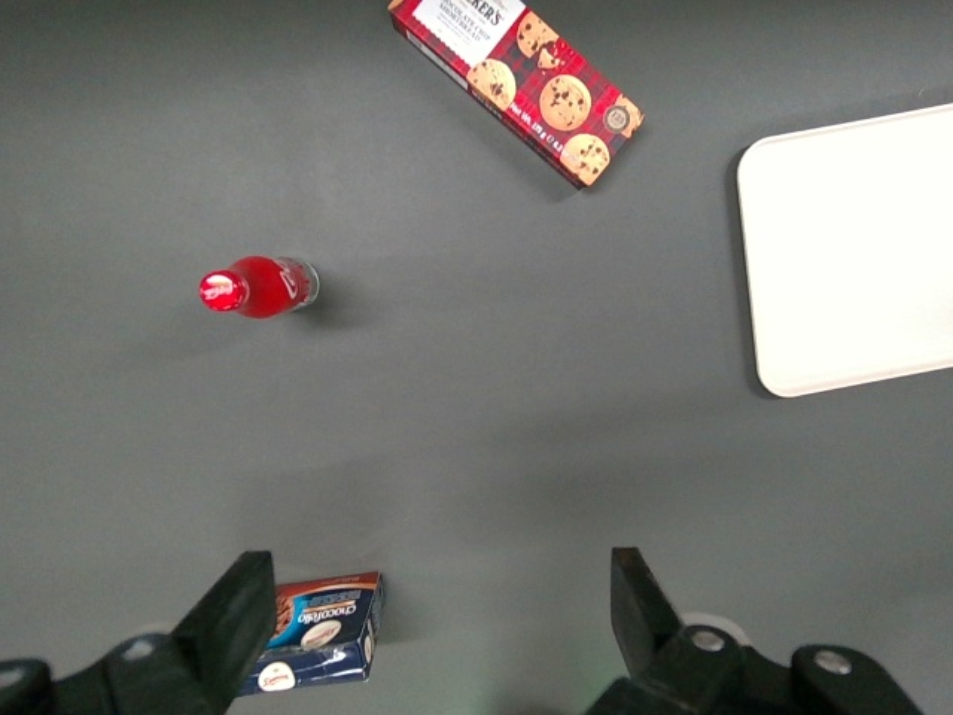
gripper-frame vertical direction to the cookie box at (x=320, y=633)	down
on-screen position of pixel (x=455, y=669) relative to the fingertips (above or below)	below
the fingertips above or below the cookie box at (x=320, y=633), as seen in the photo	above
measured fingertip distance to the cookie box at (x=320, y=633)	16 in
